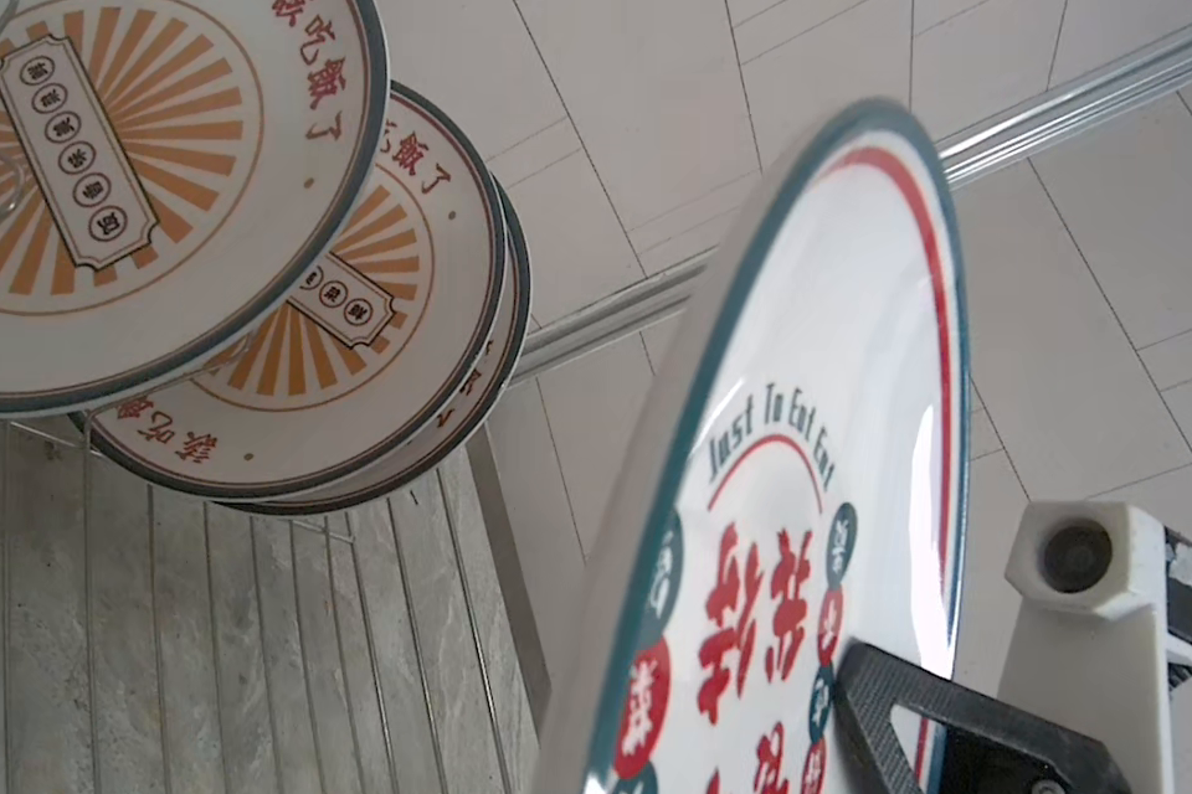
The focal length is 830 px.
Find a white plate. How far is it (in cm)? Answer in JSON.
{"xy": [173, 98], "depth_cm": 25.3}
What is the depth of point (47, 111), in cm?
25.3
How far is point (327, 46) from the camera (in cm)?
25.0
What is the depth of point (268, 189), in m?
0.240
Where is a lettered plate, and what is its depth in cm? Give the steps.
Location: (297, 408)
Edges: (192, 492), (487, 174)
Size in the image = sqrt((487 - 192)**2 + (492 - 174)**2) = 434 px
Physical size ~ 16.0 cm
Distance from the camera = focal length * physical size / size in the image = 830 * 16.0 / 434 = 30.6 cm
